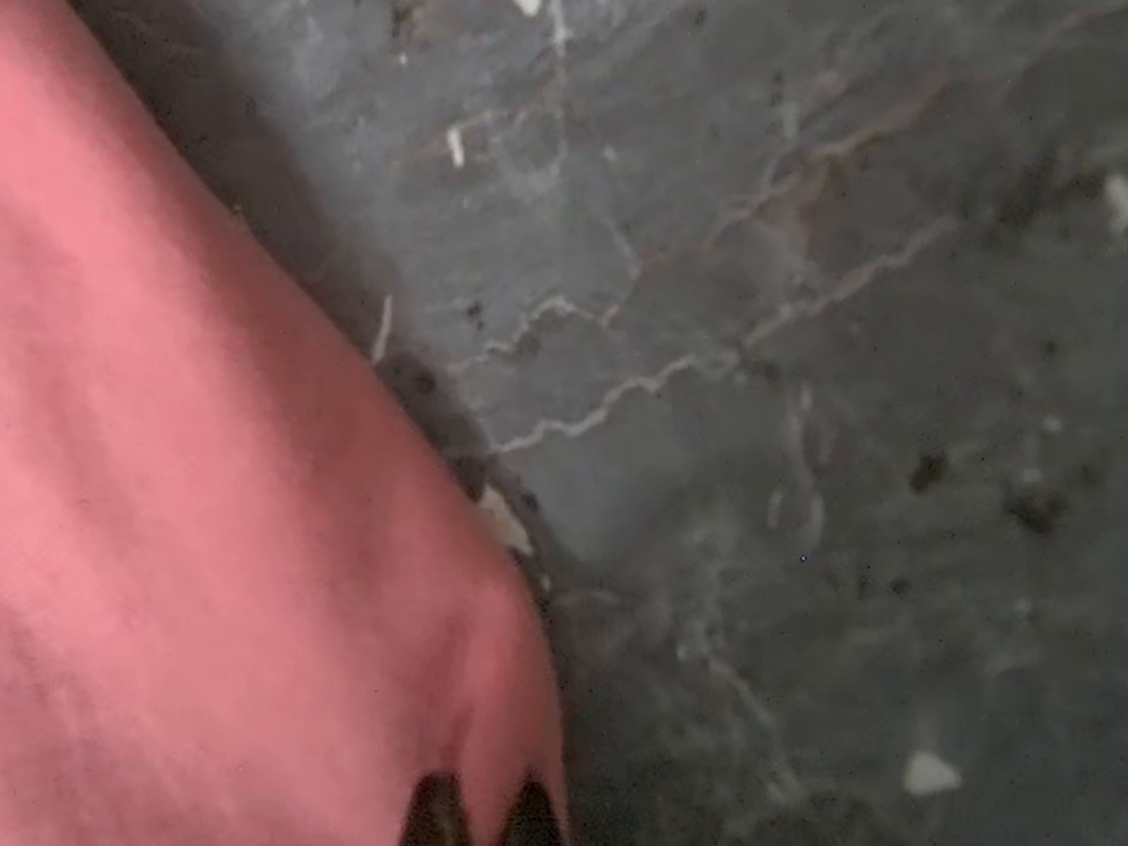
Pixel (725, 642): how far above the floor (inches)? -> 0.0 inches
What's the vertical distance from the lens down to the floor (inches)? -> 3.4 inches
